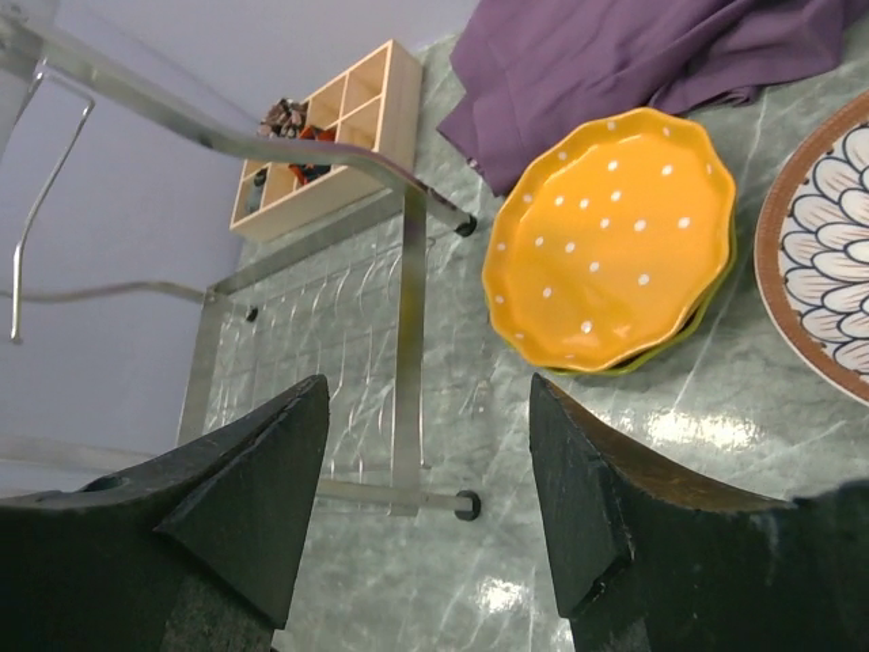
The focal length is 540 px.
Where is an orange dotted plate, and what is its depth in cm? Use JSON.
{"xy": [611, 241], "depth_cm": 38.2}
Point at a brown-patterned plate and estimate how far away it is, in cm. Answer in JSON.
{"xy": [812, 227], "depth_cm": 30.2}
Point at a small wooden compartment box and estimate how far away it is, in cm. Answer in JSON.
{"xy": [372, 102], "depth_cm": 61.0}
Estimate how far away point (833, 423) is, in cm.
29.0
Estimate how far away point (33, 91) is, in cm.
26.3
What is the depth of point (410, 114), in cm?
62.0
